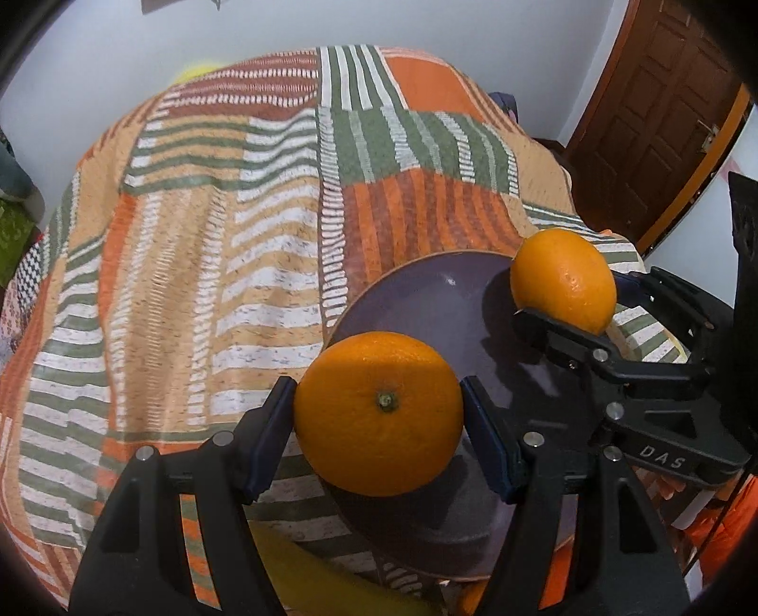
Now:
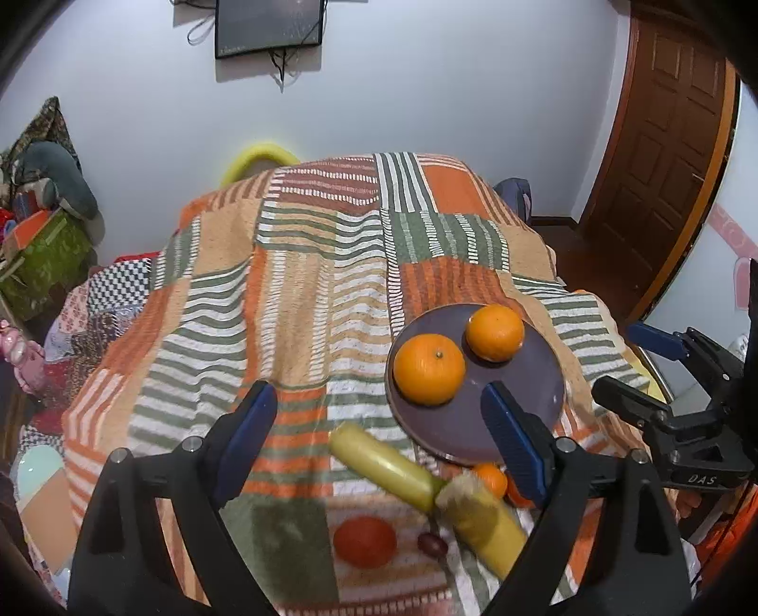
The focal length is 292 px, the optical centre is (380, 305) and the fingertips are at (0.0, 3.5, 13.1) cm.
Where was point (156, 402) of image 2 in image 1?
[34, 463]
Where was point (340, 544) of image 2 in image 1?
out of view
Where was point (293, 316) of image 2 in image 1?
[156, 306]
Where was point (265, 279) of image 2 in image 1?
[127, 245]
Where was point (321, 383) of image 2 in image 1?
[203, 432]
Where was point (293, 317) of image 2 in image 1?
[157, 308]
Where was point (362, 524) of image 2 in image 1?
out of view
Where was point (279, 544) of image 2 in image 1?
out of view
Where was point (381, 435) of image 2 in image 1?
[311, 532]
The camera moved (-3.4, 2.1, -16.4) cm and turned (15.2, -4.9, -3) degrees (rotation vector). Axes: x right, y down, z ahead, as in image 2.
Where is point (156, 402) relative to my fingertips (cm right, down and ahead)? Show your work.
Same point in image 1: (34, 463)
Lens distortion: too large to triangulate
Depth by eye ≈ 21.5 cm
Right of the camera ≈ -22.3 cm
Down from the camera ≈ 9.6 cm
Offset = (right, down, depth) - fingertips = (-22.3, 9.6, 21.5) - (0.0, 3.5, 13.1) = (-22.3, 6.1, 8.4) cm
Between the fingers? no
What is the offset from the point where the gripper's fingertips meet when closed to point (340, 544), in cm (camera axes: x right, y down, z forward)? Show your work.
Same point in image 1: out of view, so can't triangulate
Depth by eye ≈ 15.3 cm
Right of the camera ≈ -2.8 cm
Down from the camera ≈ 16.8 cm
Offset = (right, down, depth) - fingertips = (-2.8, 16.8, 15.3) - (0.0, 3.5, 13.1) = (-2.8, 13.3, 2.2) cm
Between the fingers? no
